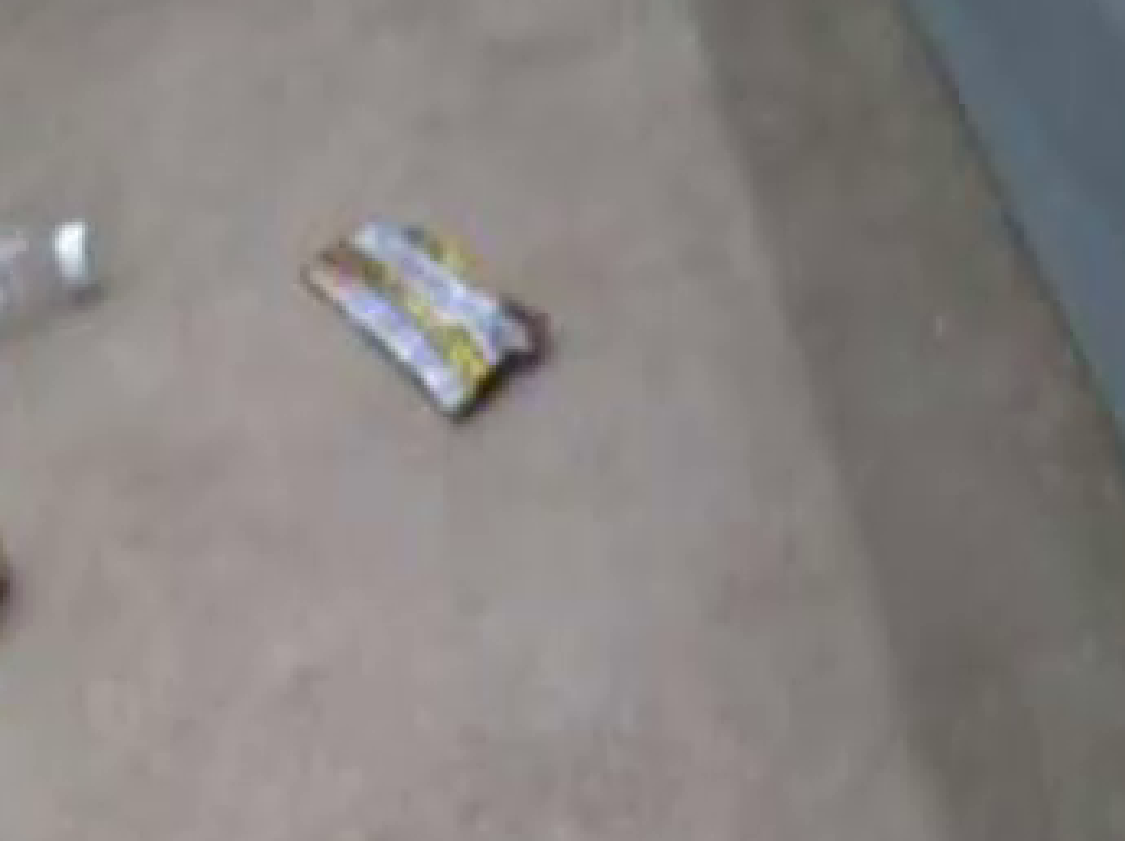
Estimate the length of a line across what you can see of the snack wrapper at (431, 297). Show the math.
Physical size ≈ 6.4 cm
Opposite edges: (380, 351), (462, 267)
Size in pixels = √((462 − 380)² + (351 − 267)²) = 117 px
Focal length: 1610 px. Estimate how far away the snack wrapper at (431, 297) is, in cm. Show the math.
Depth = focal length × physical size / size in pixels = 1610 × 6.4 / 117 = 88.1 cm
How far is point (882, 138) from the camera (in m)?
0.92
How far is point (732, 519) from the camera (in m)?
0.75
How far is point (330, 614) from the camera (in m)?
0.79
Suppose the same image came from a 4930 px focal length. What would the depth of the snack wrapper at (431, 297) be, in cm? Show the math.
Depth = focal length × physical size / size in pixels = 4930 × 6.4 / 117 = 269.7 cm
